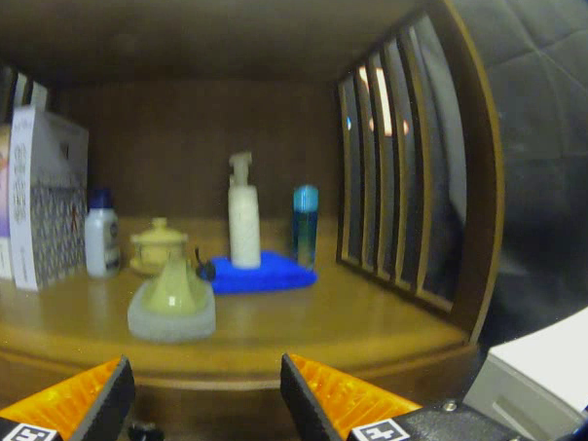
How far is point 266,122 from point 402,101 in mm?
249

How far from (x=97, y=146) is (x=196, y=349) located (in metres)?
0.442

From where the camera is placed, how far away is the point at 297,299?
0.342 metres

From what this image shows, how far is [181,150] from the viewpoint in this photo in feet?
1.608

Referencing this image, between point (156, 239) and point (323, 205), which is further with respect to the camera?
point (323, 205)

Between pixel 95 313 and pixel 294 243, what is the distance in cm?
29.2

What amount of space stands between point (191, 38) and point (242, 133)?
0.687 ft

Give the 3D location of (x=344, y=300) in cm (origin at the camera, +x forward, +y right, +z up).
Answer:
(34.0, 5.9, -9.8)

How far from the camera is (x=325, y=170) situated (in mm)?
547

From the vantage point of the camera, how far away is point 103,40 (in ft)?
0.962

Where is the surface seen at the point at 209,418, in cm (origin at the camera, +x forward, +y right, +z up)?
(16.0, -4.3, -14.4)

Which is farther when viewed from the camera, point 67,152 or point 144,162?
point 144,162

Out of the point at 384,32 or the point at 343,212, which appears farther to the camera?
the point at 343,212

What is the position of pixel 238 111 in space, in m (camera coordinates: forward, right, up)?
(0.508, -0.084, 0.213)

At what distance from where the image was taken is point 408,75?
312 millimetres

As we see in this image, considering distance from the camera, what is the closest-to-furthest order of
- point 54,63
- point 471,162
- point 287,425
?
point 287,425 → point 471,162 → point 54,63

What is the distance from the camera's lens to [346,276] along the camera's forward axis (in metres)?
0.442

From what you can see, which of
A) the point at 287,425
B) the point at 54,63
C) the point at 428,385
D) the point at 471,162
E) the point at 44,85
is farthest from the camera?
the point at 44,85

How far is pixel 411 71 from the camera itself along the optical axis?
307 mm

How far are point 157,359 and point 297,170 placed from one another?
0.418m

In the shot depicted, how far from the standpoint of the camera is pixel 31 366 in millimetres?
143

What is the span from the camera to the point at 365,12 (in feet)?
0.921

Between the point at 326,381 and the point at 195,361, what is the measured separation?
112 millimetres
